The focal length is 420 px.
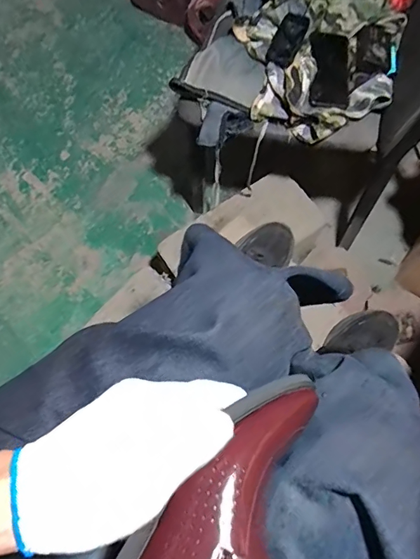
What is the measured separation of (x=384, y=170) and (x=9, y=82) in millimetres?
1258

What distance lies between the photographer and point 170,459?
0.27 meters

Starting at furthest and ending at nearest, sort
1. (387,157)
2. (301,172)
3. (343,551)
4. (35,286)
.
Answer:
(35,286), (301,172), (387,157), (343,551)

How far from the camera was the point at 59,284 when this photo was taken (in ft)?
3.95

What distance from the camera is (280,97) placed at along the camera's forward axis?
0.83 meters

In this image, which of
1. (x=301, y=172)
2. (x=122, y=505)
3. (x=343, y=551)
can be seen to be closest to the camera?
(x=122, y=505)

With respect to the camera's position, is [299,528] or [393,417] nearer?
[299,528]

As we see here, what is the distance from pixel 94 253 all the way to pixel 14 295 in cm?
25.0

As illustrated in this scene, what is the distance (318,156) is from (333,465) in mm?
864

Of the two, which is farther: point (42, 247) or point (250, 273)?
point (42, 247)

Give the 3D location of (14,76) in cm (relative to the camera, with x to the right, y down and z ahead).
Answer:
(-66.2, -69.0, 144.2)

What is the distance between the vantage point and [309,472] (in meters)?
0.31

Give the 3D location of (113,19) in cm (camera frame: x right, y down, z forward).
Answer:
(-34.6, -93.7, 152.9)

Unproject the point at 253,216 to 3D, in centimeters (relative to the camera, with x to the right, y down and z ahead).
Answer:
(10.9, -15.9, 106.7)

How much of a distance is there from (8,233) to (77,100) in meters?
0.51

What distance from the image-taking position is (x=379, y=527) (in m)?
0.28

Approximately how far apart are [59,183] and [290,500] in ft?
4.00

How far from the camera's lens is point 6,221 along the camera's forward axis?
1.27 metres

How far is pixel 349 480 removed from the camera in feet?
0.96

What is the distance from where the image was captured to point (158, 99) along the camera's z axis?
140.8 cm

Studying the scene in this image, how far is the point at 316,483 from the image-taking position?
30.1 centimetres

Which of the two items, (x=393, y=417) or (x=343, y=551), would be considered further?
(x=393, y=417)

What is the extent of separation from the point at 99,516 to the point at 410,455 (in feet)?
0.72
